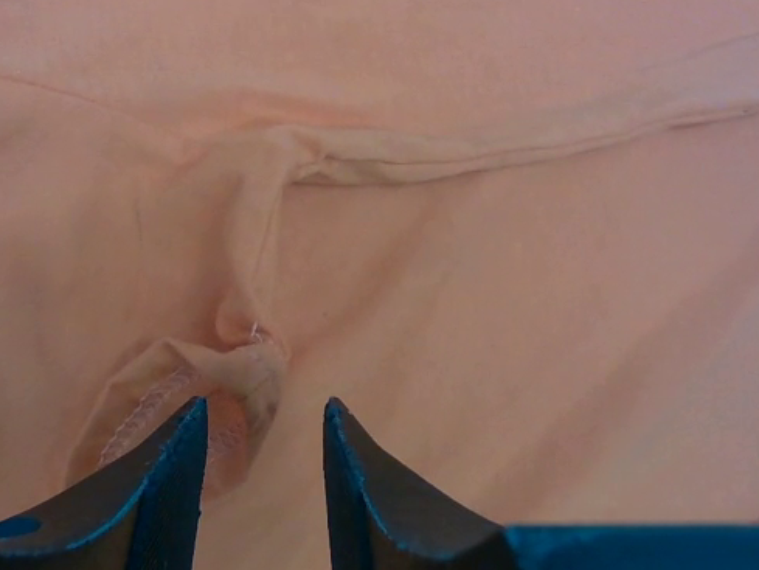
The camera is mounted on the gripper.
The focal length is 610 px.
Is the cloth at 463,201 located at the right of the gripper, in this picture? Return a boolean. true
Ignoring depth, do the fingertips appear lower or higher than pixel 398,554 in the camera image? higher
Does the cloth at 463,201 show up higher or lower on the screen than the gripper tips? higher
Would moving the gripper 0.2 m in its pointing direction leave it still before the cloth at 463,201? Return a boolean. false
